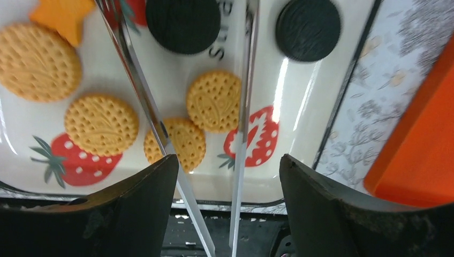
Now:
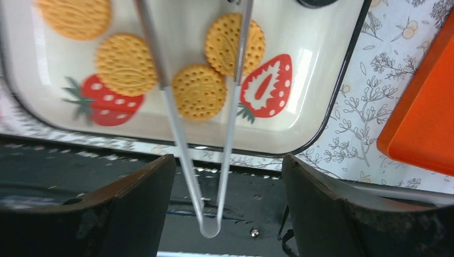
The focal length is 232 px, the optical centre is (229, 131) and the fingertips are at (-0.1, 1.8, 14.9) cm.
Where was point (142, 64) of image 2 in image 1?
[117, 125]
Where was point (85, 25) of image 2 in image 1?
[51, 89]
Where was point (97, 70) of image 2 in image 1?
[67, 133]
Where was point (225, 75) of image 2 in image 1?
[208, 132]
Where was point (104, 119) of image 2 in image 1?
[79, 177]
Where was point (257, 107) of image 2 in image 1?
[242, 158]
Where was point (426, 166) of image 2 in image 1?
[413, 202]
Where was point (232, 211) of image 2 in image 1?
[218, 252]
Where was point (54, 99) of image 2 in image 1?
[17, 160]
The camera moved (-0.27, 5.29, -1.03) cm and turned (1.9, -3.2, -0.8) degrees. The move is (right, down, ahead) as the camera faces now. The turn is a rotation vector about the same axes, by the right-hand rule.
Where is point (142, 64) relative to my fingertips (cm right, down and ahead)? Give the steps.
Same point in image 1: (117, 125)
Lens distortion: small
Corrected for the turn = (117, 125) rotated by (-1.9, 3.2, 0.8) degrees = (133, 131)
Disparity in y = 131 - 64 = 67 px
Pixels from centre = 131 - 131 = 0 px
Depth = (focal length · move down - pixels from centre · move ahead) / disparity = (232 · 5.29 - 0 · (-1.03)) / 67 = (1227.28 - 0) / 67 = 1227.28 / 67 = 18.3 cm
Right of the camera = (x - centre x) · depth / focal length = (142 - 229) · 18.3 / 232 = -6.9 cm
Down from the camera = (y - centre y) · depth / focal length = (64 - 131) · 18.3 / 232 = -5.3 cm
Offset = (right, down, depth) - fingertips = (-6.9, -5.3, 18.3) - (-0.1, 1.8, 14.9) = (-6.8, -7.1, 3.4) cm
If I closed now, would that point be between the fingertips? no
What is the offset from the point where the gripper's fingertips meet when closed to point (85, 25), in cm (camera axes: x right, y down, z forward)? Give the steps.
Same point in image 1: (51, 89)
Lens distortion: small
Corrected for the turn = (51, 89) rotated by (-1.9, 3.2, 0.8) degrees = (72, 96)
Disparity in y = 96 - 25 = 71 px
Pixels from centre = 96 - 131 = -35 px
Depth = (focal length · move down - pixels from centre · move ahead) / disparity = (232 · 5.29 - (-35) · (-1.03)) / 71 = (1227.28 - 36.05) / 71 = 1191.23 / 71 = 16.8 cm
Right of the camera ≈ -10.6 cm
Down from the camera ≈ -7.7 cm
Offset = (right, down, depth) - fingertips = (-10.6, -7.7, 16.8) - (-0.1, 1.8, 14.9) = (-10.5, -9.5, 1.9) cm
If I closed now, would that point be between the fingertips? no
